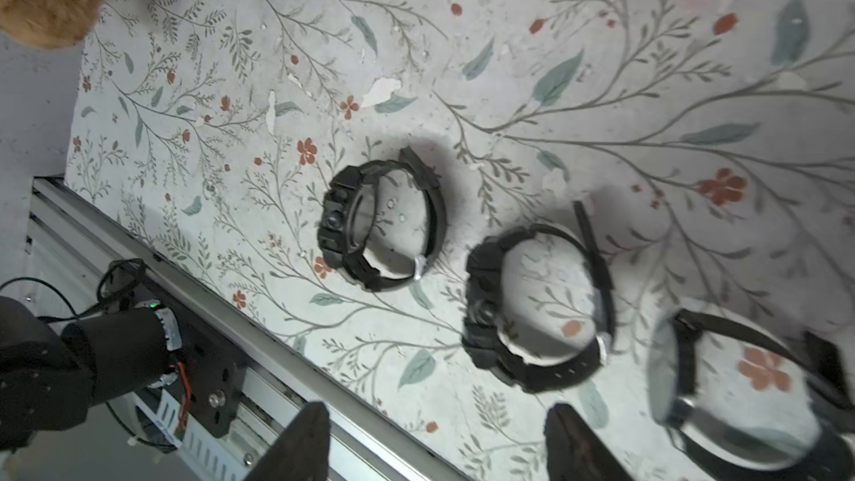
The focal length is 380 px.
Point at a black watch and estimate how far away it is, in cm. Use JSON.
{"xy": [538, 378], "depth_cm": 18.0}
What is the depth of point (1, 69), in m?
0.417
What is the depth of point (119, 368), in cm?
28.4
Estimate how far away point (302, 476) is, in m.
0.077
